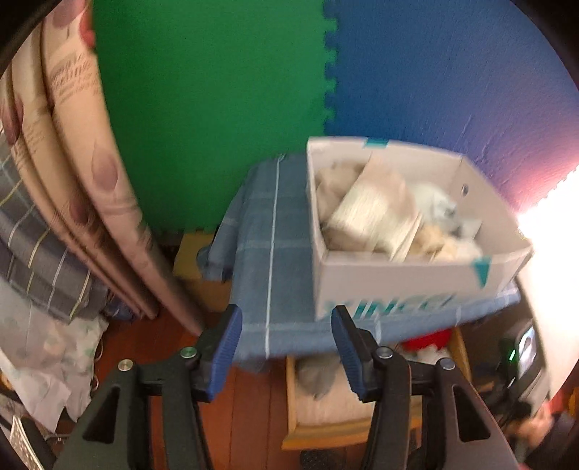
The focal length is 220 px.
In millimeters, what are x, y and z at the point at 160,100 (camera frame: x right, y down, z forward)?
(-296, -347, 376)

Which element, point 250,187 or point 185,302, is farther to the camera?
point 185,302

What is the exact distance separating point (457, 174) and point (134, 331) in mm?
1159

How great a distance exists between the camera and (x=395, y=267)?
0.542ft

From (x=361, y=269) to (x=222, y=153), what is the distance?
0.484m

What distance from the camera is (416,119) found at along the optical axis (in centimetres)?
39.3

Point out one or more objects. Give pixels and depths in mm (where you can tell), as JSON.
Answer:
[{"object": "drawer", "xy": [326, 427], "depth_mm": 301}, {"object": "blue checked cloth", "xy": [275, 253], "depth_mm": 318}, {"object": "white shoe box", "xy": [398, 278], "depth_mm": 178}, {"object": "patterned curtain", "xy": [72, 163]}]

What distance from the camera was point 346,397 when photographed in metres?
0.364

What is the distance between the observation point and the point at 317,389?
34.4 centimetres

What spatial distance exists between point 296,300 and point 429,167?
0.321 m

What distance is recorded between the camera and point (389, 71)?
12.35 inches

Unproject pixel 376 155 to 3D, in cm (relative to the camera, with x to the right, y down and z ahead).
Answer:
(14.4, -14.8, 31.2)

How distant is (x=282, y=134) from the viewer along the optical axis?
47.7 cm

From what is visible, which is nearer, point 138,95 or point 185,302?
point 138,95

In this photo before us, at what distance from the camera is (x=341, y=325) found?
98 millimetres

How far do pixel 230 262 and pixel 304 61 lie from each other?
486 millimetres

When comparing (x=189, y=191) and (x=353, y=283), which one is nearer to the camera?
(x=353, y=283)

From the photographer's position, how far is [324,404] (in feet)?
1.179
